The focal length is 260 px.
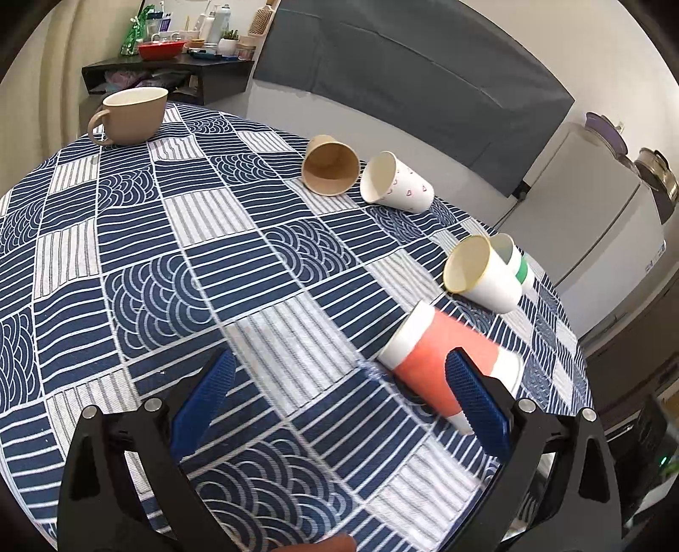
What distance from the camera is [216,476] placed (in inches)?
3.93

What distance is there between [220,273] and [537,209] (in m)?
1.176

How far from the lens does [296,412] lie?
0.145m

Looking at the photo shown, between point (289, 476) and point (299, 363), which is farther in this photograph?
point (299, 363)

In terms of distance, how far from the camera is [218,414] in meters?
0.125

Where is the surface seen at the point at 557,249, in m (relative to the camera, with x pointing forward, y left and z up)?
(0.705, -0.801, 0.103)

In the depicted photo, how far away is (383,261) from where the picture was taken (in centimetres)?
27.4

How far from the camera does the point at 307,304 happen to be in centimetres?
20.1

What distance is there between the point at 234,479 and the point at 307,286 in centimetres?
15.3

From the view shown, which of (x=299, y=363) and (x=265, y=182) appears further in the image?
(x=265, y=182)

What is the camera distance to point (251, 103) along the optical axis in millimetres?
802

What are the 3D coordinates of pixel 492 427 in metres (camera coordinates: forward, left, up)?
(0.065, -0.051, -0.050)

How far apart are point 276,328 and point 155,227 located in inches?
5.52

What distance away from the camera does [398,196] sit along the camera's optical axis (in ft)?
1.058

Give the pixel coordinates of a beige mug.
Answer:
(132, 115)

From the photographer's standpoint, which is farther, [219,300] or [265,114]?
[265,114]

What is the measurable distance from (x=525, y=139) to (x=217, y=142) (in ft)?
3.582

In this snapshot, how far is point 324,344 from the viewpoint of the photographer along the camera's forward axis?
0.606 feet
